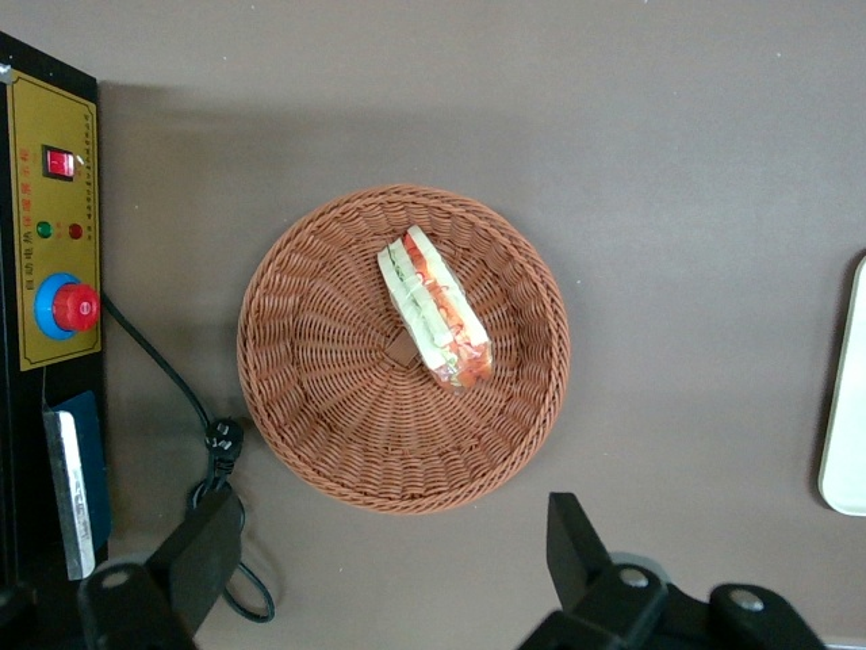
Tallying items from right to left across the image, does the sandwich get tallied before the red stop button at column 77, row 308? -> Yes.
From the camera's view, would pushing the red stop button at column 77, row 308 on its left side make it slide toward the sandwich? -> Yes.
